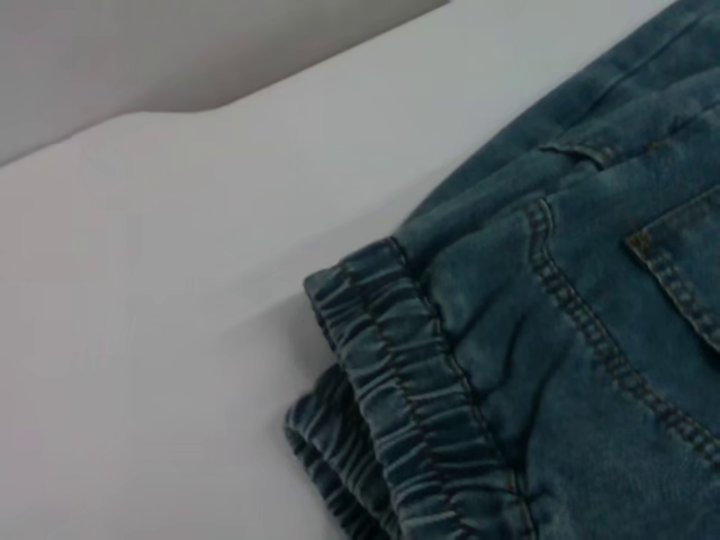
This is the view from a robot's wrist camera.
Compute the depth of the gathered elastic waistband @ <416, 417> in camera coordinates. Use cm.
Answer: ~24.8 centimetres
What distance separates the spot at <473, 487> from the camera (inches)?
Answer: ~9.4 inches
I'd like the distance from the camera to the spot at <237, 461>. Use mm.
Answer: ~259 millimetres
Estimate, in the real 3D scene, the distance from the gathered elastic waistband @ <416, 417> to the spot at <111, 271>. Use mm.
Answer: ~151 millimetres
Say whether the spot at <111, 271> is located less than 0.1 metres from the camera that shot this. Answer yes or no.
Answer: No
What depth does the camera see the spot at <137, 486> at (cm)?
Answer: ~25.8 centimetres
